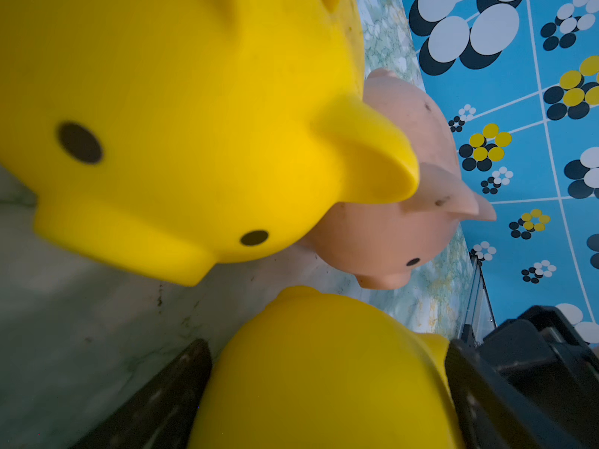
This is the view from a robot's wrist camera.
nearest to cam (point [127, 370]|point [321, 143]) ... Point [321, 143].
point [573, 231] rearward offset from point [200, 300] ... 32.8 centimetres.
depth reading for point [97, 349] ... 9.1 centimetres.
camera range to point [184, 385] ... 8.9 centimetres.
